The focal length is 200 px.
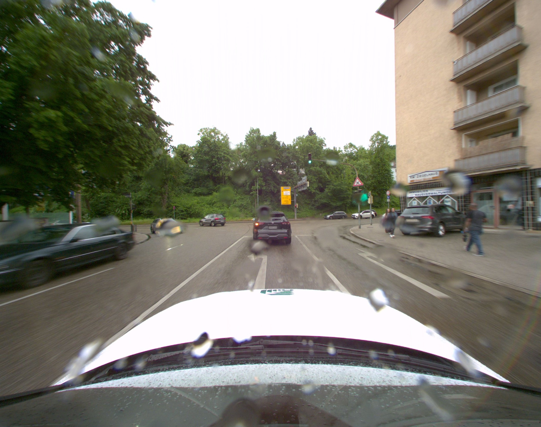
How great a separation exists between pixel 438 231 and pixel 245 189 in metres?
48.3

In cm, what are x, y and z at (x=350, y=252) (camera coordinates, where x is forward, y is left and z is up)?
(760, -288, -150)

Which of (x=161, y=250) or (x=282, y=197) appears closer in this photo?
(x=161, y=250)

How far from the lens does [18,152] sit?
10.3 m

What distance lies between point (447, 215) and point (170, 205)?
140ft

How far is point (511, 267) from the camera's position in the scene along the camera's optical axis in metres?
5.07

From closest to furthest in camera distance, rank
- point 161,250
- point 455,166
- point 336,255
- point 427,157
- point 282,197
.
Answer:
point 336,255
point 161,250
point 455,166
point 427,157
point 282,197

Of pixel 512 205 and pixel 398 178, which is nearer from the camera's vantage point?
pixel 512 205

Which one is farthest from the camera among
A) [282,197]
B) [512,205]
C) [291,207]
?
[291,207]

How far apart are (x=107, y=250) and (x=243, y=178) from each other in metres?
50.4

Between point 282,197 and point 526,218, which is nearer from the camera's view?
point 526,218

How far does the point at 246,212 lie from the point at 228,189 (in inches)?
485

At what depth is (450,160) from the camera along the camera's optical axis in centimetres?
1275

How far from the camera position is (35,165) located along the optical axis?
8676 millimetres

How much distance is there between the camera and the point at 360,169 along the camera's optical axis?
5083 centimetres

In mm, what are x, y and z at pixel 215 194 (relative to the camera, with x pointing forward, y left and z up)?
(44079, 12758, 3938)

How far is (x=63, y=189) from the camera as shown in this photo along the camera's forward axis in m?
11.2

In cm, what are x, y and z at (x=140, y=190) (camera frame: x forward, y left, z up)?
(4203, 2787, 443)

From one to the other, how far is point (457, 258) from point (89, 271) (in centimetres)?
1108

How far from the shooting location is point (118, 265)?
6.83 metres

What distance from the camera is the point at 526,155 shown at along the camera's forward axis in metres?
9.77

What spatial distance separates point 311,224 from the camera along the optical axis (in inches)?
982

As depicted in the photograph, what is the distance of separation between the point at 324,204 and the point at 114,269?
46.4 m
